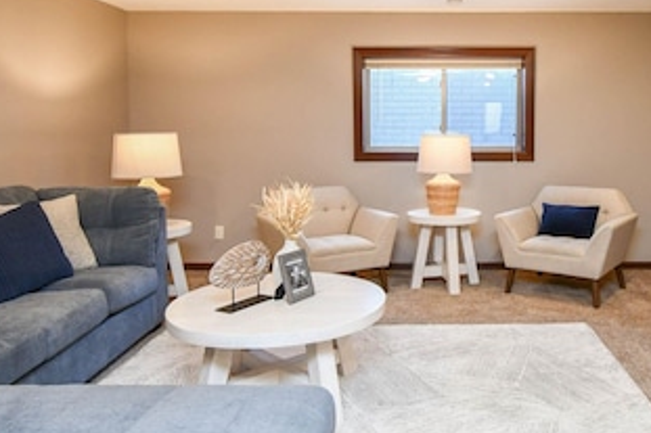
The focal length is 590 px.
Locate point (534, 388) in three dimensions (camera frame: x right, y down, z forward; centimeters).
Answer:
(101, 82, 276)

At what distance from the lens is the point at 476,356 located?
10.4 ft

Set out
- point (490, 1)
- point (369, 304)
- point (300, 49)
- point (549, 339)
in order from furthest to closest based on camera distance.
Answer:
point (300, 49) → point (490, 1) → point (549, 339) → point (369, 304)

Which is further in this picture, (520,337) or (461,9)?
(461,9)

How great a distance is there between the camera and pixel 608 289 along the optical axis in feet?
14.0

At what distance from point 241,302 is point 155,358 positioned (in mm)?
870

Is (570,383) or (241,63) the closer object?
(570,383)

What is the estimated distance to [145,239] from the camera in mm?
3795

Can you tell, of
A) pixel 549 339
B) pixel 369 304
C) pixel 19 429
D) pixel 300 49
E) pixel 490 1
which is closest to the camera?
pixel 19 429

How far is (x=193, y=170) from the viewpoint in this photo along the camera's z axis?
5443mm

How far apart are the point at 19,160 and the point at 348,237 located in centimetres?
222

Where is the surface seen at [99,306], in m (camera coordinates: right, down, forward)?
(-1.05, 0.42, 3.17)

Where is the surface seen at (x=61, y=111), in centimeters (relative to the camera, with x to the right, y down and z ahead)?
(-183, -77, 462)

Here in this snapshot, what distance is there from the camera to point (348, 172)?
5181 millimetres

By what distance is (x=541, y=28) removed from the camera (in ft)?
15.4

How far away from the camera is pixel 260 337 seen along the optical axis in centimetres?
244

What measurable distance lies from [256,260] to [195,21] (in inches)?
124

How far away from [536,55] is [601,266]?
1965 millimetres

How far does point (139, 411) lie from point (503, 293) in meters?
3.11

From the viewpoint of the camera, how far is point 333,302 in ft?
9.10

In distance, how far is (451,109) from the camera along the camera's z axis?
16.5 feet

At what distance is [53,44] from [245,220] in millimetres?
1961
